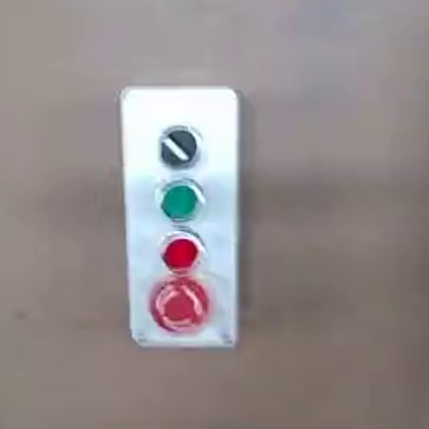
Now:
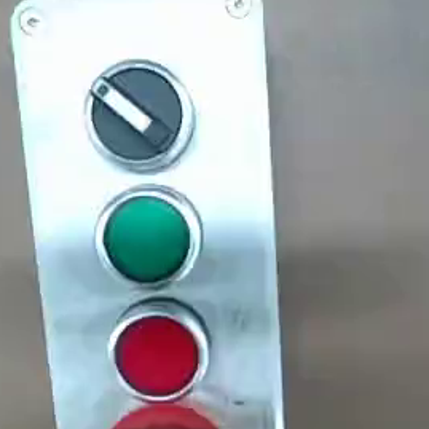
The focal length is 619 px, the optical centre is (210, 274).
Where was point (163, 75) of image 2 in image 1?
[191, 133]
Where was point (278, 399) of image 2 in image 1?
[234, 278]
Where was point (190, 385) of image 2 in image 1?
[194, 268]
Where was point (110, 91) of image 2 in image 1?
[168, 139]
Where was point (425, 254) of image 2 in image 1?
[321, 212]
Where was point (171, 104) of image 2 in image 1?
[193, 144]
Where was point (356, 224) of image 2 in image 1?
[285, 194]
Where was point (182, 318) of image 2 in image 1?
[193, 239]
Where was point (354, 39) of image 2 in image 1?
[291, 95]
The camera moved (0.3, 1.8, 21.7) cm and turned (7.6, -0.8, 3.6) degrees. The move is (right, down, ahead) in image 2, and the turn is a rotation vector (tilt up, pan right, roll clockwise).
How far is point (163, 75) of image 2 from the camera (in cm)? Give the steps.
Match in image 1: (191, 133)
Lens distortion: small
Corrected for the turn = (191, 133) rotated by (-7.6, 0.8, -3.6) degrees = (194, 218)
Shift in y = 218 - 75 = 143 px
Pixels from centre = 218 - 274 = -56 px
Depth = (focal length * move down - pixels from centre * move ahead) / shift = (619 * 1.8 - (-56) * 21.7) / 143 = (1114.2 - (-1215.2)) / 143 = 2329.4 / 143 = 16.3 cm
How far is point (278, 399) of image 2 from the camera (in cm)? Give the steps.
Match in image 1: (234, 278)
Lens distortion: small
Corrected for the turn = (234, 278) rotated by (-7.6, 0.8, -3.6) degrees = (246, 359)
Shift in y = 359 - 399 = -40 px
Pixels from centre = 359 - 274 = 85 px
Depth = (focal length * move down - pixels from centre * move ahead) / shift = (619 * 1.8 - 85 * 21.7) / (-40) = (1114.2 - 1844.5) / (-40) = -730.3 / (-40) = 18.3 cm
